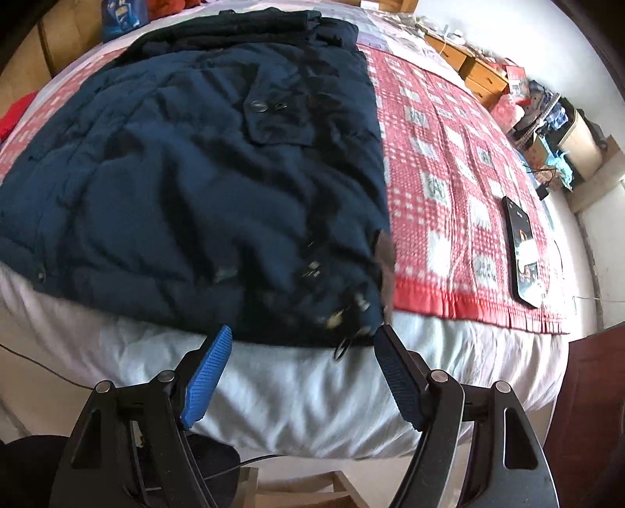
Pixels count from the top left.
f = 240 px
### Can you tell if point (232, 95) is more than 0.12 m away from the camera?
yes

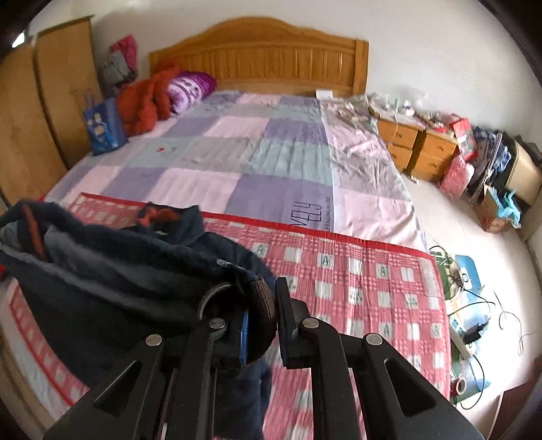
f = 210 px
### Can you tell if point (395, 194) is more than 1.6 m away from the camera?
no

